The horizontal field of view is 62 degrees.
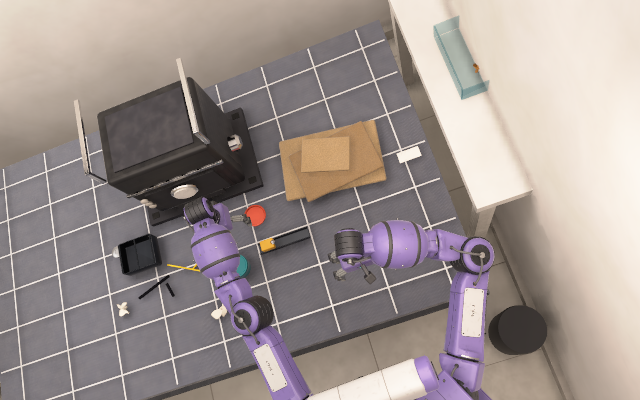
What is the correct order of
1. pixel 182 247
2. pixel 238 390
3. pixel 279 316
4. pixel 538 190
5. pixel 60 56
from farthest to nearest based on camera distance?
pixel 238 390, pixel 60 56, pixel 182 247, pixel 279 316, pixel 538 190

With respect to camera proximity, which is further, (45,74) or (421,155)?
(45,74)

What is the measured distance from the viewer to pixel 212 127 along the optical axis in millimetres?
1761

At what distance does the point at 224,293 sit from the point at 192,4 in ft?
4.544

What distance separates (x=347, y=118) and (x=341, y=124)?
0.032m

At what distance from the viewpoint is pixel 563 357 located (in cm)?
205.4

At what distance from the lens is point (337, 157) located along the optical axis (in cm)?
189.3

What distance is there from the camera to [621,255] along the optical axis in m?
1.146

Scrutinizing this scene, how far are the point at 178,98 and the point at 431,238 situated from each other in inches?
36.47

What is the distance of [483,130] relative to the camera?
5.692 feet

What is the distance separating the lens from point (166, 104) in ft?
5.601

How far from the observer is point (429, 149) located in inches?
73.73

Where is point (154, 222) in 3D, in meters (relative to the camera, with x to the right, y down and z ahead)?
(-0.629, 0.086, 2.006)

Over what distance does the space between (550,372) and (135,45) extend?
7.594 feet

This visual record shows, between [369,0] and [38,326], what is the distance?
203.8 centimetres

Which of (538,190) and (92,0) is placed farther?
(92,0)

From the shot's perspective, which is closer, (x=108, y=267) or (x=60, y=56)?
(x=108, y=267)

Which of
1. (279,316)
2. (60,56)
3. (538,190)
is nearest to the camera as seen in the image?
(538,190)

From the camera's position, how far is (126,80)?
2.600 metres

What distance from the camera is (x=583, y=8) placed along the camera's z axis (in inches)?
36.52

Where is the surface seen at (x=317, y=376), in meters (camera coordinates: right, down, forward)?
(-0.012, 0.816, 2.442)

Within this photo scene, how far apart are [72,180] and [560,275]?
6.166 ft

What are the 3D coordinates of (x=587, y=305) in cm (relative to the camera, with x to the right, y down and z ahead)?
(76.7, 30.2, 151.3)
